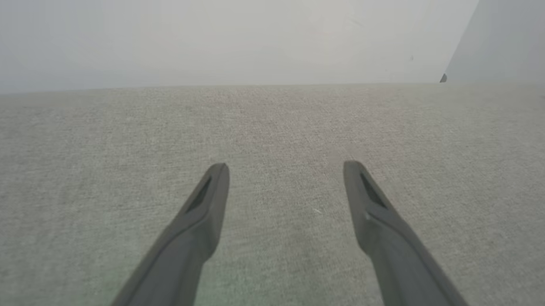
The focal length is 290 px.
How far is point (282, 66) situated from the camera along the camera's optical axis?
1.675 ft

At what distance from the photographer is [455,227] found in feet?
0.55

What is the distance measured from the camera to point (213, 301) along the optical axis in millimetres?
134

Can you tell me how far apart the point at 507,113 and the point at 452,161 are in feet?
0.43

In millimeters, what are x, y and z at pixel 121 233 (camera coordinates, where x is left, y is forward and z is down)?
(77, 155, 41)

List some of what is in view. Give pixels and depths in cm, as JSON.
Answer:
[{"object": "pale wall", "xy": [209, 1], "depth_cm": 40.8}]

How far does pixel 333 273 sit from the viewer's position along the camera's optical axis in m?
0.14

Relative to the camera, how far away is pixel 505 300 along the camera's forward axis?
139 millimetres

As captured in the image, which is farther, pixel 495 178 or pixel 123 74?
pixel 123 74

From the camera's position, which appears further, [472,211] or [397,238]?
[472,211]

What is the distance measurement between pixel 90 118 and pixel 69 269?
5.17 inches

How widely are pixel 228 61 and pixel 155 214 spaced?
36.9 centimetres

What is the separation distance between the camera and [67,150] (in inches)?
7.87

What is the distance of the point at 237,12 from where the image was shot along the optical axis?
1.405 ft

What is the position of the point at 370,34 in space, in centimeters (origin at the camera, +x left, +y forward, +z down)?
(-18.2, 50.4, -22.0)

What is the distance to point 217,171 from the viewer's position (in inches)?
3.87

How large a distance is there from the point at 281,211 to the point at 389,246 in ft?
0.33

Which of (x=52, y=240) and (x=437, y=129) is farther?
(x=437, y=129)
